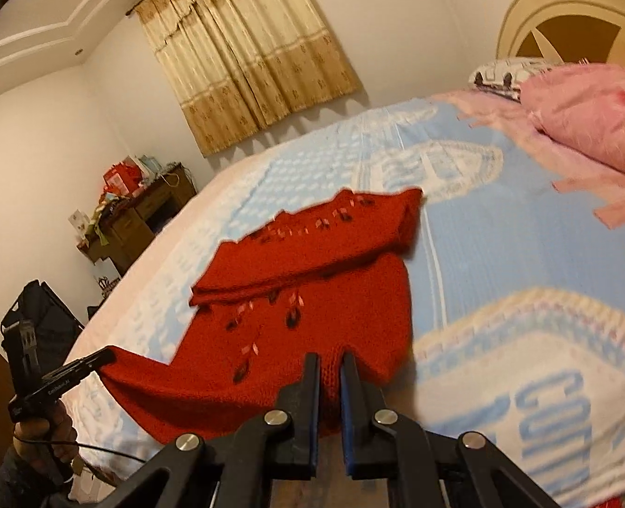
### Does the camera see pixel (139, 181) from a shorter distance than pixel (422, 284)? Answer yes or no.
No.

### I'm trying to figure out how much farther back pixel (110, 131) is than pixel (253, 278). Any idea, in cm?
190.8

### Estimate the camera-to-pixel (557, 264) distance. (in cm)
18.6

